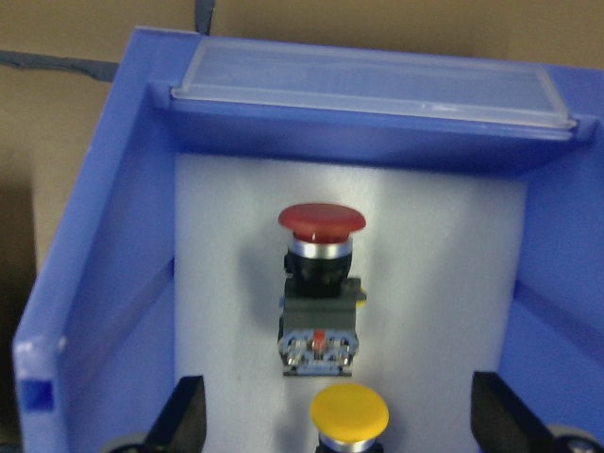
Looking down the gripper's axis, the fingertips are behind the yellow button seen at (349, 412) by 5.2 centimeters.
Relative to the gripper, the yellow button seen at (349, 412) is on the right.
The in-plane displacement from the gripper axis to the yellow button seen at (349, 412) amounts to 1.0 centimeters to the right and 4.0 centimeters down.
